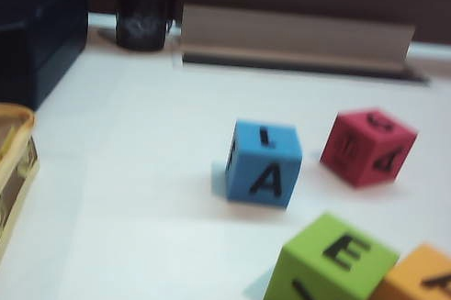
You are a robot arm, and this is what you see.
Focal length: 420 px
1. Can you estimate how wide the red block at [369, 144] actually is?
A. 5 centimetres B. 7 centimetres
B.
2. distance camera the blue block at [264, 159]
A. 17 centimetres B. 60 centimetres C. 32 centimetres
C.
